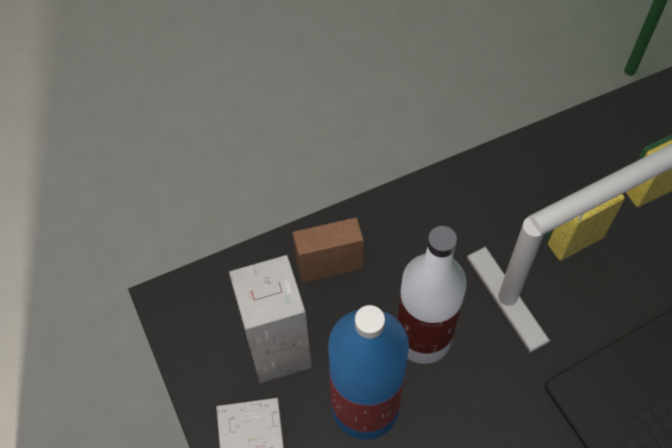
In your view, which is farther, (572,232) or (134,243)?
(134,243)

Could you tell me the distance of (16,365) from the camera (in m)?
1.975

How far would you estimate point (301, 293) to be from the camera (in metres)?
1.329

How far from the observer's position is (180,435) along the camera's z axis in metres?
1.903

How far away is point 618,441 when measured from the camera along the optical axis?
121.7 centimetres

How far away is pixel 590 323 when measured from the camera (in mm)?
1303

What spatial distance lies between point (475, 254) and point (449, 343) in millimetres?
152

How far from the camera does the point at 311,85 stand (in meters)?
2.286

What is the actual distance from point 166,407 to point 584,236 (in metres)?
1.016

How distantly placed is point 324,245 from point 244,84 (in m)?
1.111

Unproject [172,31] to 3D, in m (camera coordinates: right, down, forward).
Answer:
(-0.404, -0.475, 2.366)

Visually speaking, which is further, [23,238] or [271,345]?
[23,238]

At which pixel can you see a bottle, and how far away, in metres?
(367,372), 1.017 metres

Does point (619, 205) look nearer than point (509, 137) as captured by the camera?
Yes

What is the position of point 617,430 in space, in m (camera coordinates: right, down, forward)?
(0.360, 0.264, 1.222)

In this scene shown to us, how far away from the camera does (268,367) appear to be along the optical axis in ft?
4.021

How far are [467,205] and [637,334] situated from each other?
29.5cm

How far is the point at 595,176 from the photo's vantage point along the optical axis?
1.408 metres
